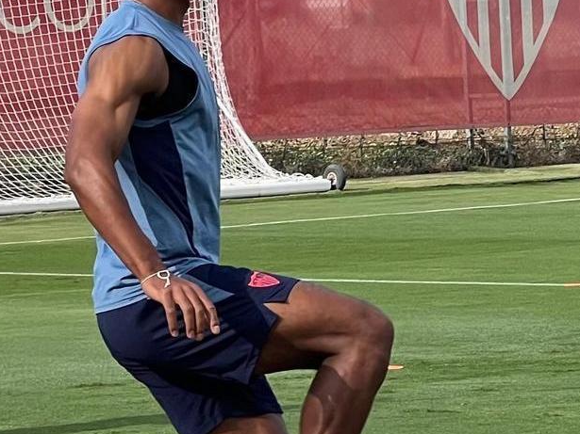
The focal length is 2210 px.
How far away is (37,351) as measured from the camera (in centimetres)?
1176

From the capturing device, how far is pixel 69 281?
15416 millimetres

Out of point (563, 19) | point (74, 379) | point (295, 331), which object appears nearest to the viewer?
point (295, 331)

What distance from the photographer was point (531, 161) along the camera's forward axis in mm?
26072

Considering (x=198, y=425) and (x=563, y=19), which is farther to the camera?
(x=563, y=19)

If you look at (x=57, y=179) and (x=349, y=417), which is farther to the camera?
(x=57, y=179)

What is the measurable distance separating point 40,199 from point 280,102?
477 cm

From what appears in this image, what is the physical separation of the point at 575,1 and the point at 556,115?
4.56ft

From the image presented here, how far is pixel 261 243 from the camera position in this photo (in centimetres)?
1810

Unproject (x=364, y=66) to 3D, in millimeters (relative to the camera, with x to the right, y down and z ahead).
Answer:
(835, -1693, 24730)

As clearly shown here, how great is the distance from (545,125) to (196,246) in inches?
835

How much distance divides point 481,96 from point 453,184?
1.89m

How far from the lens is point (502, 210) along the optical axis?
20.3 meters

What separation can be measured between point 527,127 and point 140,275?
21.7m

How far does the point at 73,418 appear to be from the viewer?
370 inches

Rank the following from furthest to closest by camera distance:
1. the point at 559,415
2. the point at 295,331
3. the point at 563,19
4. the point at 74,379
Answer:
1. the point at 563,19
2. the point at 74,379
3. the point at 559,415
4. the point at 295,331

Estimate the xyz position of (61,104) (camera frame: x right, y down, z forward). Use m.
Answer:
(-2.37, -1.18, 23.03)

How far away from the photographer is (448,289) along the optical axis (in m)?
14.1

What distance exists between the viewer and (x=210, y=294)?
5172 mm

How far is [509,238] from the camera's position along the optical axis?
17.5 metres

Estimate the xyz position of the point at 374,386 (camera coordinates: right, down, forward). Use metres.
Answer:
(0.20, 0.40, 5.17)

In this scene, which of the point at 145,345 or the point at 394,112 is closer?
the point at 145,345

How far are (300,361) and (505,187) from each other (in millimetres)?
18237
